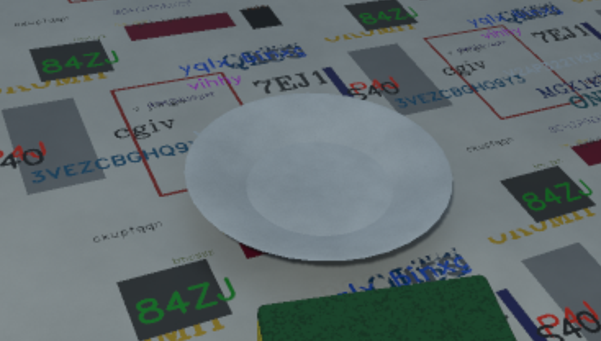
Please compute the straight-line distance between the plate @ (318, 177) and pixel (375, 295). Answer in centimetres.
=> Around 11.9 centimeters
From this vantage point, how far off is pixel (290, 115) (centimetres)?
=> Around 54.7 centimeters
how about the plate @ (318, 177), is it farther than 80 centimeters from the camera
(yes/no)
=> No
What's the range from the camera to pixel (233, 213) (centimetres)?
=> Around 47.7 centimeters
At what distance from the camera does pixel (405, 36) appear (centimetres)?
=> Around 65.1 centimeters
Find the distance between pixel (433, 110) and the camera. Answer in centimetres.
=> Around 57.9 centimeters
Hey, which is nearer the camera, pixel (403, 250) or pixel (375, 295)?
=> Pixel (375, 295)
